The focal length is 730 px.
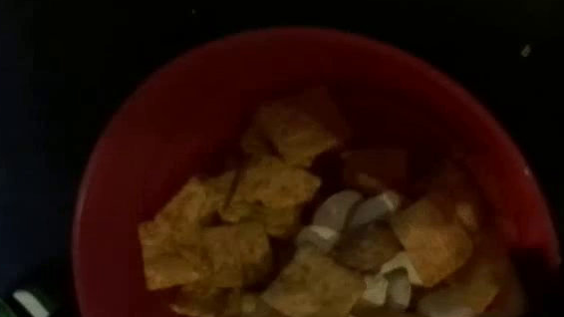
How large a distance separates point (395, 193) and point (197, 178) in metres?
0.056

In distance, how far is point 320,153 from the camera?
210 millimetres

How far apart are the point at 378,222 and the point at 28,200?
249 mm

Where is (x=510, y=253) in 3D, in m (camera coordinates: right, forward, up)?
(0.059, 0.182, -0.025)

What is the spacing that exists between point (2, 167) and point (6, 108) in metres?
0.032

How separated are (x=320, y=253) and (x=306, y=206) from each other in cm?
1.9

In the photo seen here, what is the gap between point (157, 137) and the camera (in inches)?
8.03

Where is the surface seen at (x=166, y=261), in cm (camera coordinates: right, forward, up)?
(-3.1, 21.3, -2.9)

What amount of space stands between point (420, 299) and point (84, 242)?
90 millimetres

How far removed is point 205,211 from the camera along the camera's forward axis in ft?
0.697

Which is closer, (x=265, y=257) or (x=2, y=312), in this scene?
(x=265, y=257)

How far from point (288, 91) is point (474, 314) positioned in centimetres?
8.1

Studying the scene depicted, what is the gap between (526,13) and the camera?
0.262 meters

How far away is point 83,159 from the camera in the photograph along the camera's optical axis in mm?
376

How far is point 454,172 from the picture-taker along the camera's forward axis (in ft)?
0.638

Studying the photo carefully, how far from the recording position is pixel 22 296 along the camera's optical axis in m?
0.385

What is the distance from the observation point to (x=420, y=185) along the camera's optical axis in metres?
0.201

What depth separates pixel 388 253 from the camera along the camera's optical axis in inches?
7.65

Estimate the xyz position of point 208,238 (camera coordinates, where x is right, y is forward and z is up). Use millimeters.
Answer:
(-20, 211, -23)

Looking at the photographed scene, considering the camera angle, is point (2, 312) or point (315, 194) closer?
point (315, 194)
